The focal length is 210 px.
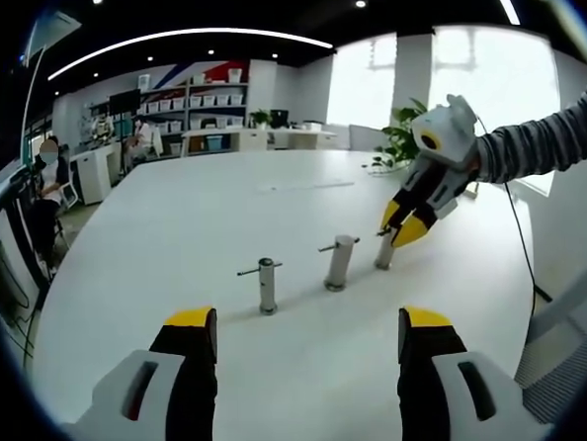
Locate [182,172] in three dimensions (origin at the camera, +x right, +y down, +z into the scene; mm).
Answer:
(-388, -165, 643)

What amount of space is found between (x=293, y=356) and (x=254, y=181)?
1.597 feet

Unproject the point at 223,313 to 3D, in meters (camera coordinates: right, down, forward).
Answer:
(-0.071, 0.093, 0.187)

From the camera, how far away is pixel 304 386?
0.127 m

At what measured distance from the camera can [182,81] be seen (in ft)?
13.150

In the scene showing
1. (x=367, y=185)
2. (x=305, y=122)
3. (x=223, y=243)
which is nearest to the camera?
(x=223, y=243)

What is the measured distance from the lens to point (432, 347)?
5.9cm

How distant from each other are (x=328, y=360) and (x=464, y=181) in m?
0.239

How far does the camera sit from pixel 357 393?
119 mm

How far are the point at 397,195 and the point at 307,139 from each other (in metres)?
3.502

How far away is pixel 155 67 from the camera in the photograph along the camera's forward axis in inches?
137.93

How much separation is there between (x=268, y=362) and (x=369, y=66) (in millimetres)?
4181

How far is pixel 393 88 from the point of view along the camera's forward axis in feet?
7.918

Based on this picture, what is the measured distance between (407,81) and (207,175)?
3.045 m

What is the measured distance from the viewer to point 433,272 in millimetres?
254

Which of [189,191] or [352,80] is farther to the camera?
[352,80]

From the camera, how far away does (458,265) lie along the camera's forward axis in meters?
0.266

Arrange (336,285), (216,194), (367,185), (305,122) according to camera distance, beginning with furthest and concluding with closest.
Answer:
(305,122) > (367,185) > (216,194) > (336,285)

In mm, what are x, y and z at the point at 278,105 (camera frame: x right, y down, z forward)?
(-439, -3104, 5047)

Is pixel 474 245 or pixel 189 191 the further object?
pixel 189 191

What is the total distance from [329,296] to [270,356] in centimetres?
9.7

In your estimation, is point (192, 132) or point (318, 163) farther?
point (192, 132)

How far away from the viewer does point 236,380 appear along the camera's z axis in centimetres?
12.7
